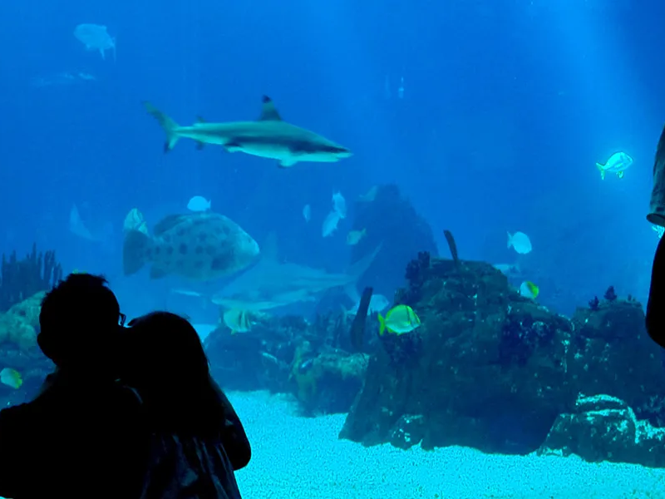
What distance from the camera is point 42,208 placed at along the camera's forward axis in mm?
46633

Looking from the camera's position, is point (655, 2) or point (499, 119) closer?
point (655, 2)

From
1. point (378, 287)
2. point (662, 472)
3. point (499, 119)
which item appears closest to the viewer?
point (662, 472)

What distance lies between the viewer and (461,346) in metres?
9.59

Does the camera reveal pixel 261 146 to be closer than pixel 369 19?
Yes

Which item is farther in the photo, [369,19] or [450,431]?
[369,19]

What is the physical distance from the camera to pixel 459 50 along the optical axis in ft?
227

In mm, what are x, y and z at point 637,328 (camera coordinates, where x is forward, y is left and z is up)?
(9685, -3454, -926)

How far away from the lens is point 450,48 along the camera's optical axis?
69.6 metres

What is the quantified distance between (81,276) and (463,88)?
70360mm

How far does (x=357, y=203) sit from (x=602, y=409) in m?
20.3

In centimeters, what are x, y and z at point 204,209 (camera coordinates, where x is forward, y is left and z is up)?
(2847, 492, 155)

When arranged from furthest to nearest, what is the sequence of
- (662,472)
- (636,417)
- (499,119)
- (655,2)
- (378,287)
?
(499,119) > (655,2) > (378,287) > (636,417) > (662,472)

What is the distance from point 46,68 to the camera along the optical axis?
51.4 m

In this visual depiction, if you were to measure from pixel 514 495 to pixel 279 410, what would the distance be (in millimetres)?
6031

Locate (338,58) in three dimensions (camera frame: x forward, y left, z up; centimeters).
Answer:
(7548, -37, 1875)

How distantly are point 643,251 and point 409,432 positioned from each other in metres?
41.6

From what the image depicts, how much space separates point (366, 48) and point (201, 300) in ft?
161

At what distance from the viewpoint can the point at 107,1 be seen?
194 feet

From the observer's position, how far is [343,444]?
913 cm

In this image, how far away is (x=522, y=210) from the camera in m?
60.2

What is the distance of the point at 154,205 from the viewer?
160ft

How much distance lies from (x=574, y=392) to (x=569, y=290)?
26.8 meters
